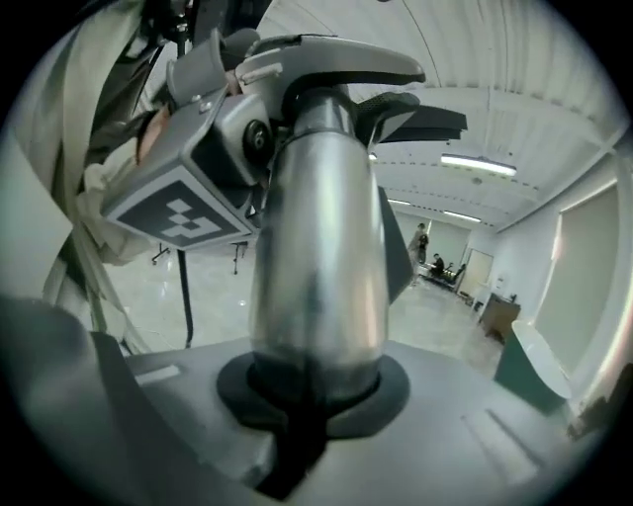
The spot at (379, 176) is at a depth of 400.0 centimetres.
